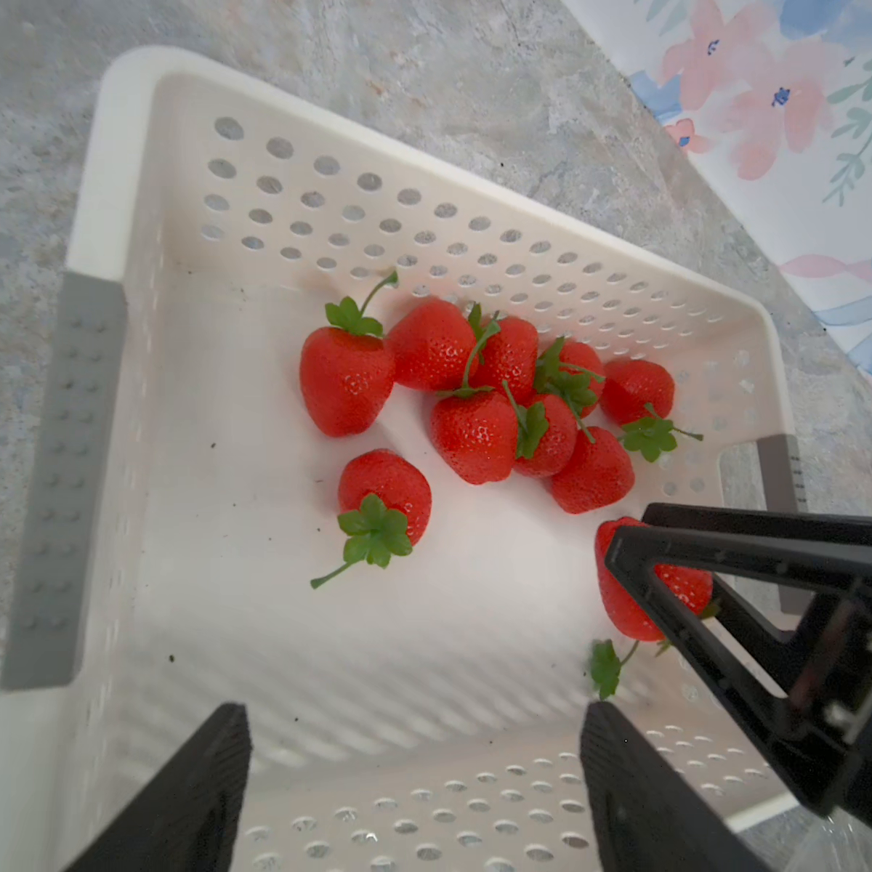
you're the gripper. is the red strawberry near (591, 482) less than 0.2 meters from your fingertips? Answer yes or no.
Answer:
Yes
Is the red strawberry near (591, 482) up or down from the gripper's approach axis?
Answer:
Down
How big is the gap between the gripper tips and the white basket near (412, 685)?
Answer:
About 123 millimeters
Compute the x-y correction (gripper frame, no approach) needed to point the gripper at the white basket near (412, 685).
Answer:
2 millimeters to the left; 93 millimeters down
